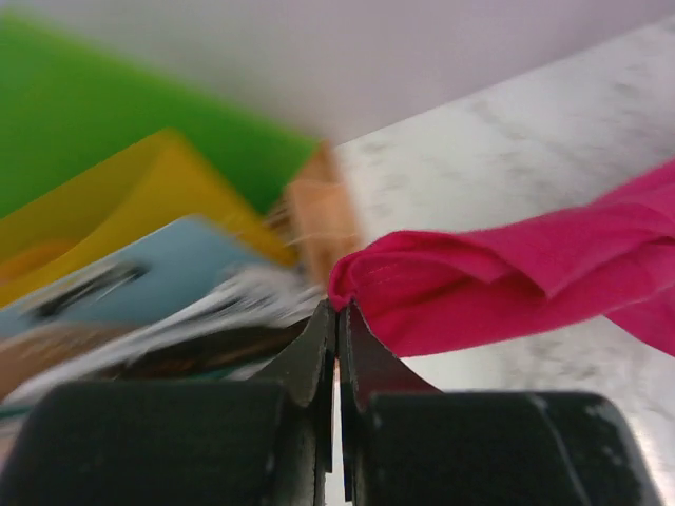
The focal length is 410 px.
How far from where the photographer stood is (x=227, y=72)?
1.570 feet

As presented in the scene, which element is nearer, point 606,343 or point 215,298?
point 215,298

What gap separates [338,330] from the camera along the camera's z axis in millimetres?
113

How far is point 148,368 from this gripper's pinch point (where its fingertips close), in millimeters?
172

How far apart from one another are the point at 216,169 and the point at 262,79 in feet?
0.448

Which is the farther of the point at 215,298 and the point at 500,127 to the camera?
the point at 500,127

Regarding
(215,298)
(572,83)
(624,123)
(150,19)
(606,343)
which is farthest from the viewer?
(572,83)

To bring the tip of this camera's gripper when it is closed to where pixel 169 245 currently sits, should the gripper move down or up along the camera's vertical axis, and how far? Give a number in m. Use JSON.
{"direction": "up", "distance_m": 0.025}

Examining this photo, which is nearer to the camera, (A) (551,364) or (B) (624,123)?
(A) (551,364)

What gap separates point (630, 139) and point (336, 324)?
54.7 cm

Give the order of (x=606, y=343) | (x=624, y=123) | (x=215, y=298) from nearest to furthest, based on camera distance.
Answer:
(x=215, y=298)
(x=606, y=343)
(x=624, y=123)

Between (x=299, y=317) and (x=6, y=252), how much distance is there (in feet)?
0.773

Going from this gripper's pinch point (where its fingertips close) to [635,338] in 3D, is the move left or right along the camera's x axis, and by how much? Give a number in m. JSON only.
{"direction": "right", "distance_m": 0.315}

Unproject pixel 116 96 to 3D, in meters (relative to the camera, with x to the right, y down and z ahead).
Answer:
(-0.184, -0.128, 0.332)

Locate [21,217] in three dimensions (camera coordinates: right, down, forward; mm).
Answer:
(-248, -28, 316)

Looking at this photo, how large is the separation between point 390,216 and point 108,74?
1.197 ft

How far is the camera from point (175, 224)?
11.13 inches

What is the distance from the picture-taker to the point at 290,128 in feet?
1.926

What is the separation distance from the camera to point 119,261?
28.9 centimetres

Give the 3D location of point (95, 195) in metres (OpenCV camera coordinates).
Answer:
(-0.182, -0.043, 0.301)

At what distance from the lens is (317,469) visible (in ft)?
0.201

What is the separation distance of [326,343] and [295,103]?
1.662 feet

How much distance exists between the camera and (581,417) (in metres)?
0.032

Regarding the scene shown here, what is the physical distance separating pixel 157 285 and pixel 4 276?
11.7 centimetres

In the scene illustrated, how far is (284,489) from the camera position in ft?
0.136

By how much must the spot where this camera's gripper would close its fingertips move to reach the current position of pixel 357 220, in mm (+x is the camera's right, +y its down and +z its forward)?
(21, -66, 434)

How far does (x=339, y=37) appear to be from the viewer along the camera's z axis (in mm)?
473
